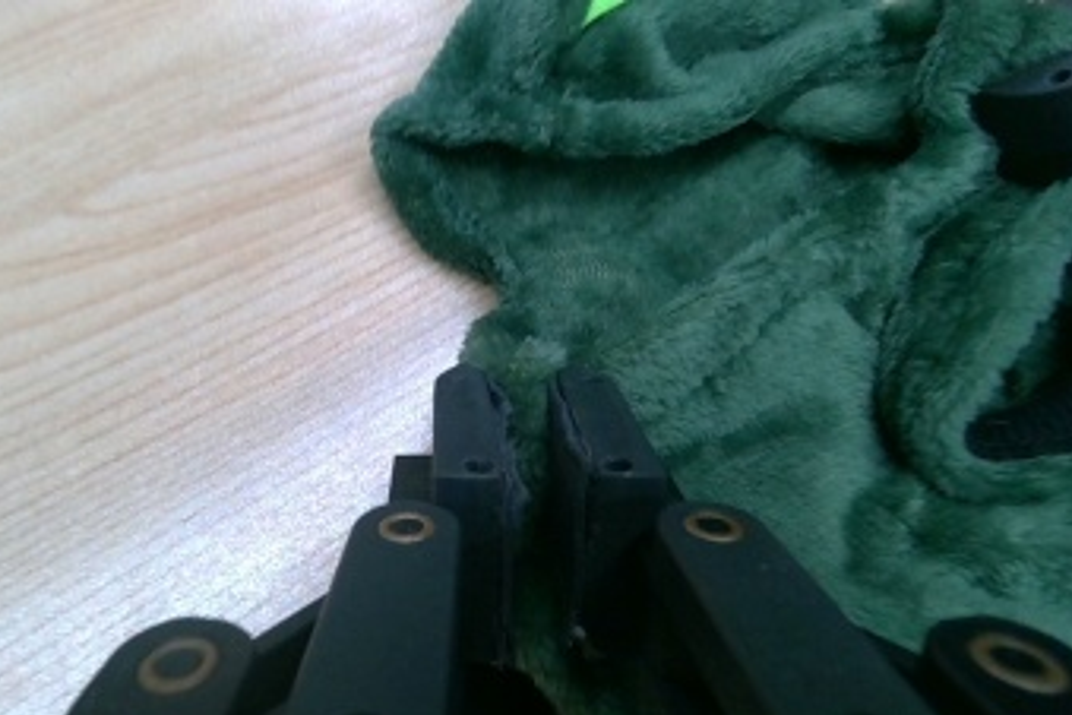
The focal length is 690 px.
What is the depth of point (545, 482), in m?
0.09
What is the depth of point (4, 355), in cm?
11.7
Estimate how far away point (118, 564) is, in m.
0.11
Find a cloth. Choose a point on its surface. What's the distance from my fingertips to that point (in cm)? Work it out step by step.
Where the fingertips would meet: pixel (504, 425), depth ≈ 11.4 cm
Cloth: pixel (700, 166), depth ≈ 11.9 cm
Ahead = object depth - fingertip depth = 11.9 - 11.4 = 0.5 cm
Right of the fingertips ≈ 3.5 cm
Down from the fingertips ≈ -4.5 cm
Distance = sqrt(ahead^2 + right^2 + down^2) = sqrt(0.5^2 + 3.5^2 + (-4.5)^2) = 5.7 cm
